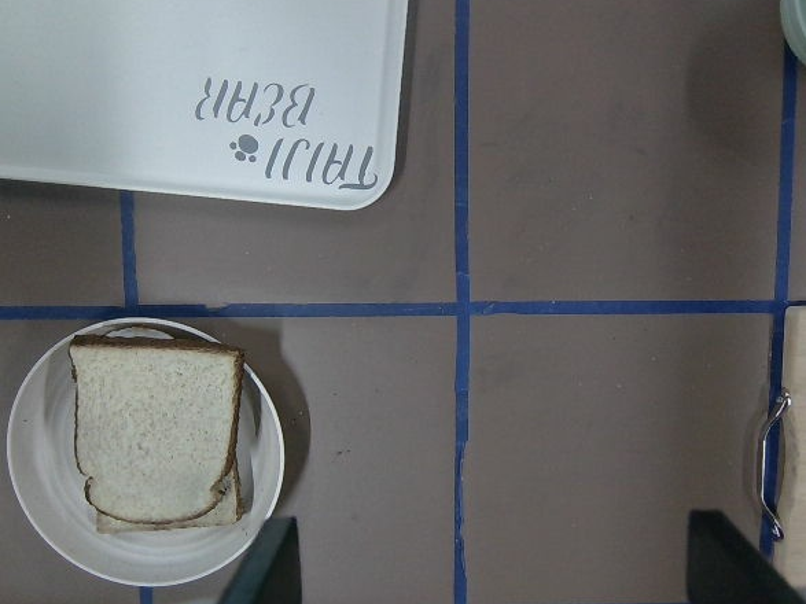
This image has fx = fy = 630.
Please estimate how far the bread at (157, 400) lies ahead of the gripper tips along its pointing axis. Roughly is fine. -> About 279 mm.
What left-right shift would put the TCP in line with the bread at (157, 400)? Roughly is fine. -> Left by 211 mm.
